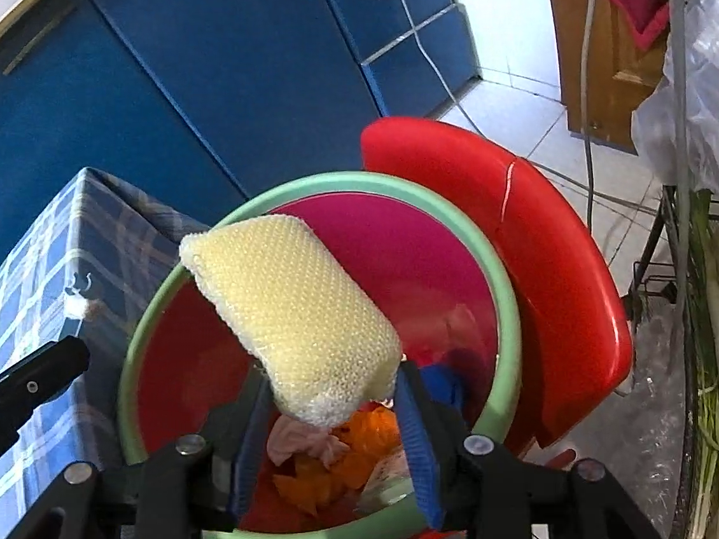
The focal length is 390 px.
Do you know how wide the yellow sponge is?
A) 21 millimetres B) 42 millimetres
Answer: B)
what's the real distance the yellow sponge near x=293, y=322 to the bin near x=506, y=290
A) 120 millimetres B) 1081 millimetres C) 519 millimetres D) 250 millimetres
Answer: A)
